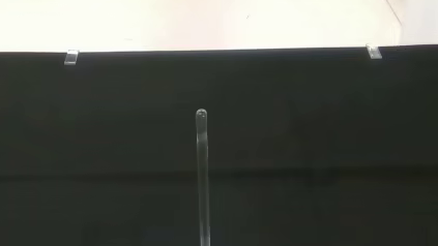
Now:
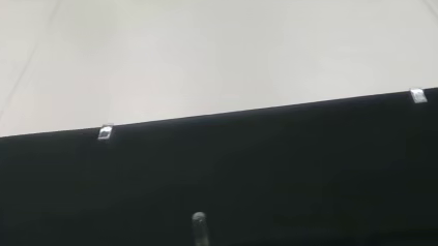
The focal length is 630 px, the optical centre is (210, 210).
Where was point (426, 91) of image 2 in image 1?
[380, 48]
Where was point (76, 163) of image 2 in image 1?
[42, 84]
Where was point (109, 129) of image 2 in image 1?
[75, 55]
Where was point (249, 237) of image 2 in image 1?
[214, 164]
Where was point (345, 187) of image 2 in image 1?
[304, 127]
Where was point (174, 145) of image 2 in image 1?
[141, 75]
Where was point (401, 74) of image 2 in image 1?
[344, 44]
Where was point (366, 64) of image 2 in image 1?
[312, 31]
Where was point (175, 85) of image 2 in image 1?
[123, 31]
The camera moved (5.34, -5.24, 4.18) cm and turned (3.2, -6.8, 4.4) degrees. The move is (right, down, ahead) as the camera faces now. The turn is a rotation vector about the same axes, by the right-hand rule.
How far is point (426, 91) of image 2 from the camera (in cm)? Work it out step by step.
Same point in image 1: (380, 48)
Lens distortion: small
Without the rotation = (380, 48) rotated by (-3.2, 6.8, -4.4) degrees = (448, 64)
Shift in y = 64 - 91 = -27 px
Pixels from centre = 64 - 210 = -146 px
Depth = (focal length × move down - pixels from centre × move ahead) / shift = (630 × (-5.24) - (-146) × 4.18) / (-27) = (-3301.2 - (-610.28)) / (-27) = -2690.92 / (-27) = 99.7 cm
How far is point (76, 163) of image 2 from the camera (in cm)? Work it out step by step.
Same point in image 1: (42, 84)
Lens distortion: small
Without the rotation = (42, 84) rotated by (-3.2, 6.8, -4.4) degrees = (114, 133)
Shift in x = 114 - 76 = 38 px
Pixels from centre = 114 - 210 = -96 px
Depth = (focal length × move right - pixels from centre × move ahead) / shift = (630 × 5.34 - (-96) × 4.18) / 38 = (3364.2 - (-401.28)) / 38 = 3765.48 / 38 = 99.1 cm
